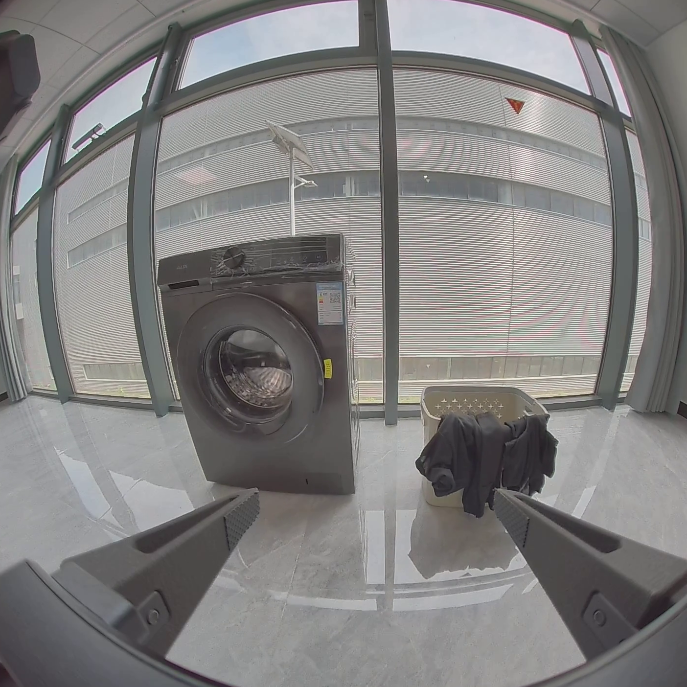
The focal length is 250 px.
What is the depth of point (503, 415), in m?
0.881
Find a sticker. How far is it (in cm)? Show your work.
Pixel: (328, 292)
Endpoints: (329, 282), (330, 324)
Apparent size = √((330 - 329)² + (324 - 282)²) = 42 px
Physical size ≈ 10.9 cm
Distance = focal length × physical size / apparent size = 250 × 10.9 / 42 = 64.9 cm
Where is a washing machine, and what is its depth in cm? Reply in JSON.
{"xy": [257, 316], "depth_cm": 65.2}
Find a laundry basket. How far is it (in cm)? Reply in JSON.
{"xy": [504, 402], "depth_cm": 87.0}
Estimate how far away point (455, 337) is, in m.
1.338
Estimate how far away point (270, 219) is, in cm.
116.8
